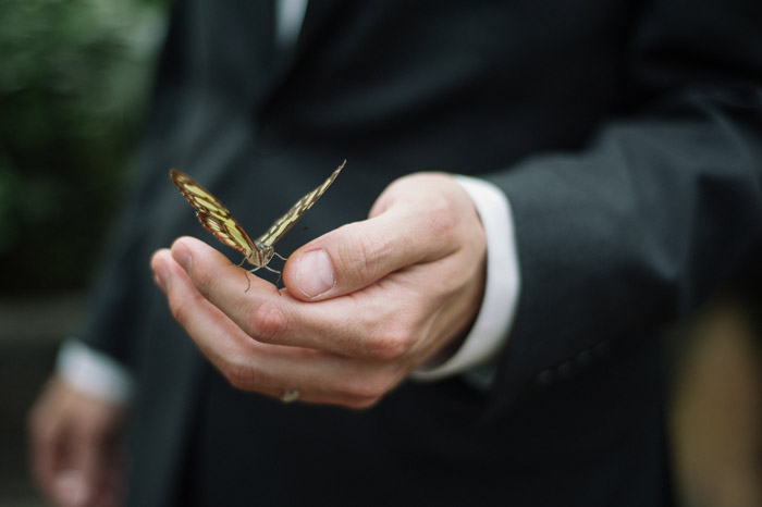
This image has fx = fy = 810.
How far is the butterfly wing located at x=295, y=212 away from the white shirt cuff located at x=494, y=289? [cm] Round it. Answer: 9
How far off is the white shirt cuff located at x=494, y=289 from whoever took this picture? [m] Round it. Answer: 0.31
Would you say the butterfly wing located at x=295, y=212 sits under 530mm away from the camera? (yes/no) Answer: yes
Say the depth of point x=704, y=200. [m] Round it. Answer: 0.35
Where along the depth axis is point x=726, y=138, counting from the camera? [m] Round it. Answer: 0.35
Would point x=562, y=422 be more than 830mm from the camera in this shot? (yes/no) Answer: no
